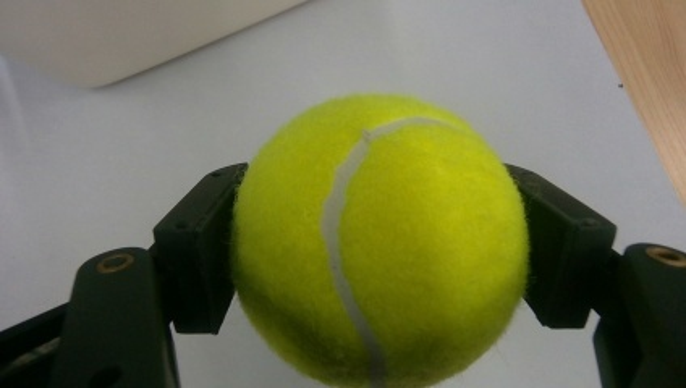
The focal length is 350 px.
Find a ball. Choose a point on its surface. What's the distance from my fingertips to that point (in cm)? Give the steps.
Where the fingertips would meet: pixel (370, 214), depth ≈ 11.2 cm
Ball: pixel (379, 246), depth ≈ 6.4 cm
Ahead = object depth − fingertip depth = 6.4 − 11.2 = -4.8 cm
Right of the fingertips ≈ -0.2 cm
Down from the fingertips ≈ 0.3 cm
Distance = √(ahead² + right² + down²) = √((-4.8)² + (-0.2)² + 0.3²) = 4.8 cm
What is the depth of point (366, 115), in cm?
7.5
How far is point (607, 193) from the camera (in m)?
0.24
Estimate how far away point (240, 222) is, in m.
0.08
